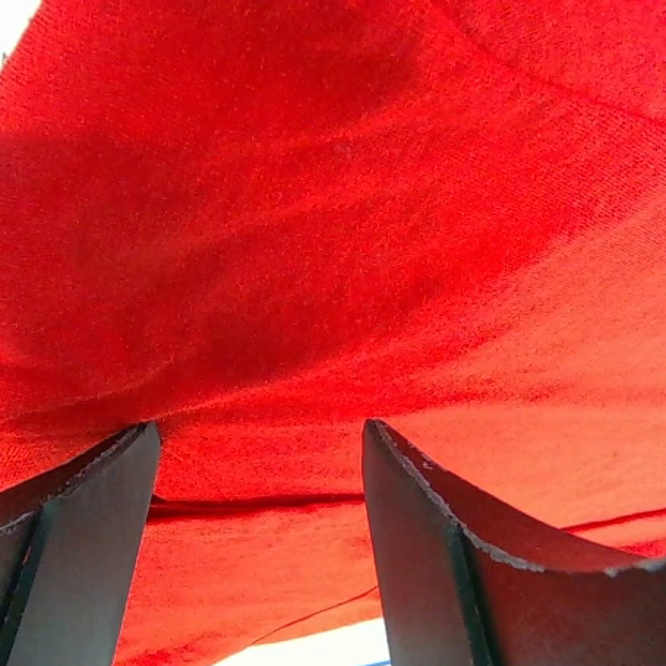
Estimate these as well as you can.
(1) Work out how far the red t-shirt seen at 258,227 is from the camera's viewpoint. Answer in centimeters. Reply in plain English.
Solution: Roughly 11.1 cm.
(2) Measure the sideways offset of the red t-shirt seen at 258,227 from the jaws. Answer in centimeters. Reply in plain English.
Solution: About 0.2 cm to the right.
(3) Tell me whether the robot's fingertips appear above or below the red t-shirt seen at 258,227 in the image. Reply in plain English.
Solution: In the image, the robot's fingertips are below the red t-shirt seen at 258,227.
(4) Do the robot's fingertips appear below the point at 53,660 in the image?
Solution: No.
